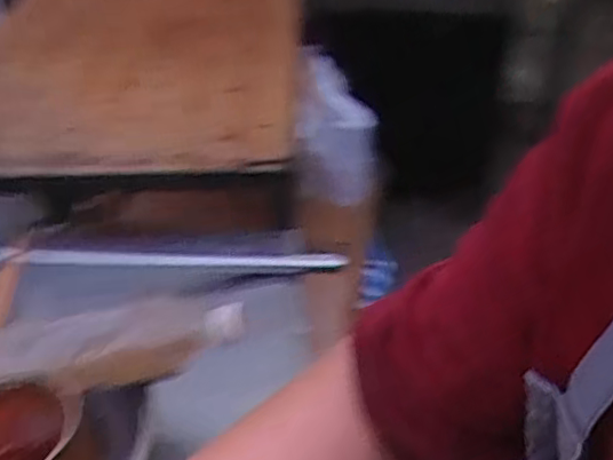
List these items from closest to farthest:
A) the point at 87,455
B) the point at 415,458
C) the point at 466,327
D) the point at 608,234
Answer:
the point at 608,234 → the point at 466,327 → the point at 415,458 → the point at 87,455

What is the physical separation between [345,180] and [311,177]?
0.351 ft

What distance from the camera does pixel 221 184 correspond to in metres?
0.816

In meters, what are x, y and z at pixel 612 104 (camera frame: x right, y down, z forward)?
(0.114, -0.047, 0.244)

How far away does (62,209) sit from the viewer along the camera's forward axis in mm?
839

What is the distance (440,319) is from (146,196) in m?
0.586

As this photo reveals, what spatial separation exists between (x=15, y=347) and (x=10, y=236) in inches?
14.05

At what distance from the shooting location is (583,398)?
244 millimetres

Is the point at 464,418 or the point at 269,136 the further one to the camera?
the point at 269,136

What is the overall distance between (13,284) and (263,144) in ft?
1.244

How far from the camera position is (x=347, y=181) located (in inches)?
51.29

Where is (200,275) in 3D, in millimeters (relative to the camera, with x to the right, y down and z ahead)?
(-114, 49, 729)

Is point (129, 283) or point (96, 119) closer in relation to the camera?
point (129, 283)

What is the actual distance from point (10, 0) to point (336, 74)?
831 millimetres

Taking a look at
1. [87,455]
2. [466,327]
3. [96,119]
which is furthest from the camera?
[96,119]

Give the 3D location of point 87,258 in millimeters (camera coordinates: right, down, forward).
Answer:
(-225, 29, 700)

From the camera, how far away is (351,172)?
51.13 inches

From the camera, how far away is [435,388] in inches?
12.64

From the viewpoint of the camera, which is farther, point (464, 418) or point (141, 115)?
point (141, 115)

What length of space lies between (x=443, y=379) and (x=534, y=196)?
0.101 metres

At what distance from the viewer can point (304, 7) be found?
4.887ft

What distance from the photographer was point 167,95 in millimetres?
943

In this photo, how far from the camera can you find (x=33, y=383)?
20.33 inches
